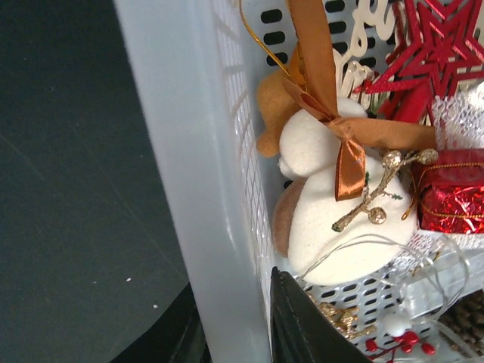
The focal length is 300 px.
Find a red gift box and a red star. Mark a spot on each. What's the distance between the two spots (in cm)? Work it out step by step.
Red gift box: at (451, 183), depth ≈ 13.5 cm
Red star: at (442, 48), depth ≈ 13.3 cm
Gap in the image plane ≈ 6.1 cm
Depth gap = 13.5 - 13.3 = 0.2 cm
Total distance = √(gap in the image plane² + depth gap²) = √(6.1² + 0.2²) = 6.1 cm
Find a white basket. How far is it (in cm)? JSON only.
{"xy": [199, 66], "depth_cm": 5.3}
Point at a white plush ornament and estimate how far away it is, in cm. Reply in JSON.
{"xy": [313, 238], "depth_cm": 15.1}
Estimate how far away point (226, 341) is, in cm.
7.1
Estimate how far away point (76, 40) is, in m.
0.131
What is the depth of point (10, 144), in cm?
13.9
